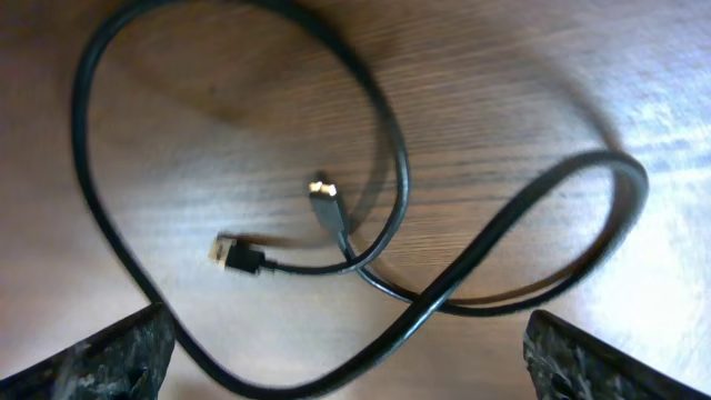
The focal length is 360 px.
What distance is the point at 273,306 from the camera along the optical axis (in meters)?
0.253

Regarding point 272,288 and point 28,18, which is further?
point 272,288

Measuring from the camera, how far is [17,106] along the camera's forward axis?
17.3 centimetres

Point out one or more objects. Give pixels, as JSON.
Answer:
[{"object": "thick black cable", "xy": [401, 175]}]

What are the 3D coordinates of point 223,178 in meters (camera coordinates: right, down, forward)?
(-0.064, -0.010, 0.180)

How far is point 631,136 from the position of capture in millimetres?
129

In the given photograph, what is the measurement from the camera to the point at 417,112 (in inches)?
5.45

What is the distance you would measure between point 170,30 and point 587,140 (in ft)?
0.528

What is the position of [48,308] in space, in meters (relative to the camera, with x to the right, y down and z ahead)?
(-0.279, 0.101, 0.328)

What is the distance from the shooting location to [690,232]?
15.1cm

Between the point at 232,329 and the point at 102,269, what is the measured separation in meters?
0.105

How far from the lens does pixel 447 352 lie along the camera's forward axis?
0.832 ft

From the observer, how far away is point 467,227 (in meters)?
0.172

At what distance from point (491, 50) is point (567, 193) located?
0.233 ft

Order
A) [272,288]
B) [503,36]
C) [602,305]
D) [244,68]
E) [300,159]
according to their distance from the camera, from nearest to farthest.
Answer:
[503,36]
[244,68]
[300,159]
[602,305]
[272,288]

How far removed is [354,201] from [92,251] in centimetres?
20.0

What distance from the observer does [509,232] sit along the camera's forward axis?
0.169 m

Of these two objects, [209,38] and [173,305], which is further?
[173,305]
